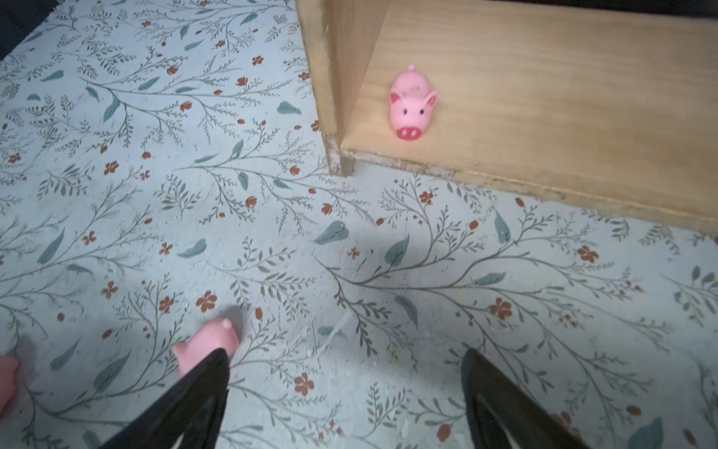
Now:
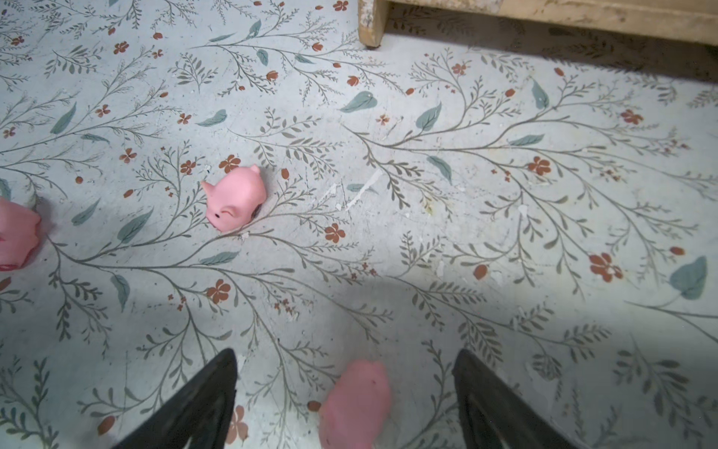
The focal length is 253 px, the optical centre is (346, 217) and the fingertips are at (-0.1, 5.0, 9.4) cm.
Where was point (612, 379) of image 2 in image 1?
out of view
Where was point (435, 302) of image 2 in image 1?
out of view
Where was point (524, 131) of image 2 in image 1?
[486, 268]
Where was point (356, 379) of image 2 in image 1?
out of view
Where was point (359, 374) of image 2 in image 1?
out of view
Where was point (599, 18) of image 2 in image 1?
[543, 194]
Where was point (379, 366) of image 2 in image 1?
out of view
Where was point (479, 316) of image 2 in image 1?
out of view
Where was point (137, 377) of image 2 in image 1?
out of view
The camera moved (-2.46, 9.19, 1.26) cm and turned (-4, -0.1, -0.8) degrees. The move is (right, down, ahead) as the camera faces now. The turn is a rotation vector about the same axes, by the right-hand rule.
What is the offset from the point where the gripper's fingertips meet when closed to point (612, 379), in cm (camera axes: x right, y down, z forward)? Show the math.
In image 1: out of view, so can't triangulate
Depth by eye ≈ 14.4 cm
Right of the camera ≈ 15.2 cm
Down from the camera ≈ 8.7 cm
From the fingertips = (right, down, depth) - fingertips = (15.2, 8.7, 14.4) - (-0.1, 5.0, 9.4) = (15.3, 3.7, 5.0) cm
Is that point where the fingertips would close? no
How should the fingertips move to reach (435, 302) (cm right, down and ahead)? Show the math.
In image 1: out of view, so can't triangulate
Depth by eye ≈ 16.4 cm
Right of the camera ≈ 5.8 cm
Down from the camera ≈ 5.2 cm
From the fingertips = (right, down, depth) - fingertips = (5.8, 5.2, 16.4) - (-0.1, 5.0, 9.4) = (5.9, 0.2, 7.0) cm
Is that point where the fingertips would close? no
